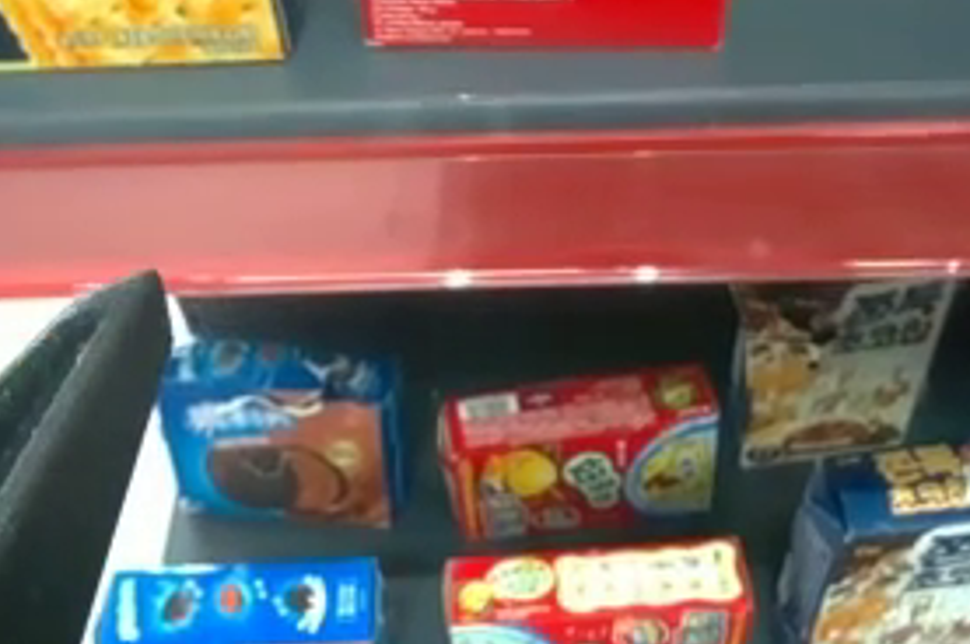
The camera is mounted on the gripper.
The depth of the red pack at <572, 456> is 22.5 in.
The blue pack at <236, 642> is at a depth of 19.7 in.
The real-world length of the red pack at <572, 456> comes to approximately 5.4 in.
